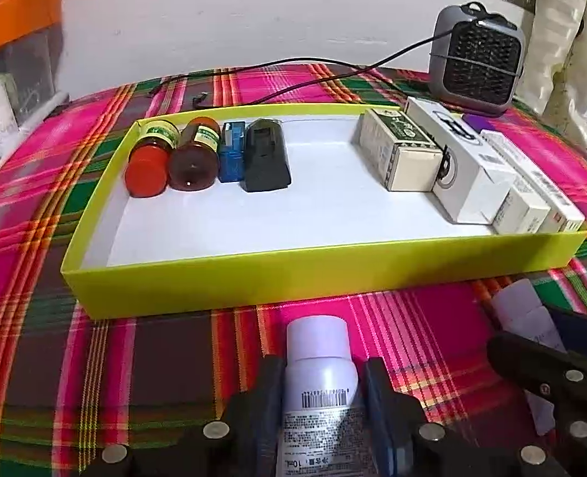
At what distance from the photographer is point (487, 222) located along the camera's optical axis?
18.7cm

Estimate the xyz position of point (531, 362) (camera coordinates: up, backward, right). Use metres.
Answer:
(-0.046, -0.101, 0.091)

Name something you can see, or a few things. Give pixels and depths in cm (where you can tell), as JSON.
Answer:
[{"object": "plaid cloth", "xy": [23, 360]}, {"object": "barcode label", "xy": [325, 421], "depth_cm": 9.5}]

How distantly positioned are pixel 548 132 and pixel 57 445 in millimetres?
580

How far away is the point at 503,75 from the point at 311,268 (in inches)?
15.03

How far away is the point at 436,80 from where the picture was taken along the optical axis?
1.190ft

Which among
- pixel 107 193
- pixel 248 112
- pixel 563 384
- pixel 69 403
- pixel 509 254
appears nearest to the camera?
pixel 563 384

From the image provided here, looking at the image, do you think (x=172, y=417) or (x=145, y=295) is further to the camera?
(x=145, y=295)

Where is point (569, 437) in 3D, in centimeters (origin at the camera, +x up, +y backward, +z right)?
(-5.1, -5.6, 7.2)

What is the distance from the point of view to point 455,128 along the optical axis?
19.7 cm

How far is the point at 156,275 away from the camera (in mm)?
125

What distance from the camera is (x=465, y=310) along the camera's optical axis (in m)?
0.15

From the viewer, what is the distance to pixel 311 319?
4.58 inches

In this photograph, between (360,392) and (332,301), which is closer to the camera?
(360,392)

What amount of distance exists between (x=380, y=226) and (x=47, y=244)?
21.0 cm

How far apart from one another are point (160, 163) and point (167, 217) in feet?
0.11

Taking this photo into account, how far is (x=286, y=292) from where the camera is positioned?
0.471 ft

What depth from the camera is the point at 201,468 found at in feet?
0.20
